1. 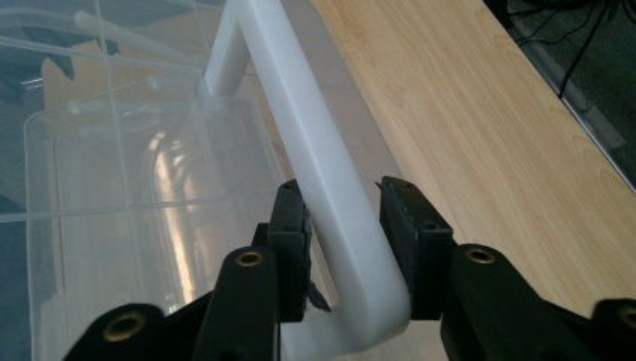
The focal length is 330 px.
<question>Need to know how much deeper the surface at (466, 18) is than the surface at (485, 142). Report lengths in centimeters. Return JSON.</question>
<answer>{"estimate_cm": 7.0}</answer>
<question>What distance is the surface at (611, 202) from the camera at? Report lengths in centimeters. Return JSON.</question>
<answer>{"estimate_cm": 34.6}</answer>
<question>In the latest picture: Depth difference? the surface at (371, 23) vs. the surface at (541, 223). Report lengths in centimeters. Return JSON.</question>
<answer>{"estimate_cm": 10.7}</answer>
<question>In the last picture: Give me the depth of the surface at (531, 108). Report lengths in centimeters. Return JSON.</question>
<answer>{"estimate_cm": 39.0}</answer>
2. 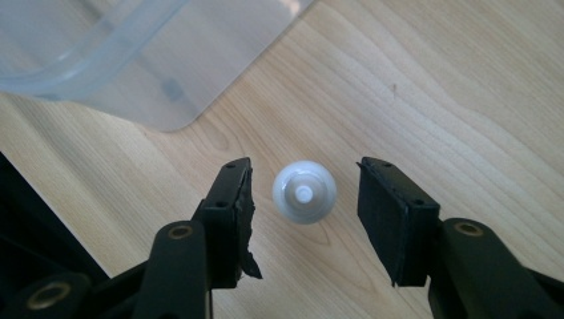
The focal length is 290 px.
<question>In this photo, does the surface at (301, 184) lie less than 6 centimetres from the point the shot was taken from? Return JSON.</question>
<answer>{"estimate": false}</answer>
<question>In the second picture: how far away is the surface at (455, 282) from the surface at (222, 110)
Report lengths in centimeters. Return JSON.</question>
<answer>{"estimate_cm": 16.5}</answer>
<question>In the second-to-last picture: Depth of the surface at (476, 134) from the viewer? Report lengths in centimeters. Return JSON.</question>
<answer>{"estimate_cm": 38.0}</answer>
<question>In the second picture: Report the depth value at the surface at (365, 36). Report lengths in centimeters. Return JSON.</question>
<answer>{"estimate_cm": 19.0}</answer>
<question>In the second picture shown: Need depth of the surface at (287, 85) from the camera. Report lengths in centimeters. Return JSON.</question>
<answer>{"estimate_cm": 19.2}</answer>
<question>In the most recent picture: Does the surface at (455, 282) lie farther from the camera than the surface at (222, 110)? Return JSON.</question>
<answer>{"estimate": false}</answer>
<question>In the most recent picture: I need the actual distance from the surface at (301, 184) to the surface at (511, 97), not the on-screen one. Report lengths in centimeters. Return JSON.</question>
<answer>{"estimate_cm": 15.4}</answer>
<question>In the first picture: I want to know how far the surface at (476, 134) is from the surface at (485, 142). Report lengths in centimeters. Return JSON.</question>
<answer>{"estimate_cm": 1.3}</answer>
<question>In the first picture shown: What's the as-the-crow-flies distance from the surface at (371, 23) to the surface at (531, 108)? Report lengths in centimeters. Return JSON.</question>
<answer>{"estimate_cm": 23.2}</answer>
